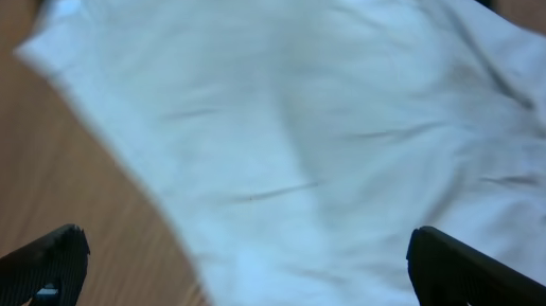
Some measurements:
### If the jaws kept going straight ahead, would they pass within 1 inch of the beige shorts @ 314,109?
no

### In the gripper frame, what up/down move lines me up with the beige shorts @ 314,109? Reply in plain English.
In the gripper's frame, the vertical correction needed to align with the beige shorts @ 314,109 is 0.8 inches down.

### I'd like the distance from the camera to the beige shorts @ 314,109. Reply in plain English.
The distance from the camera to the beige shorts @ 314,109 is 9.2 inches.

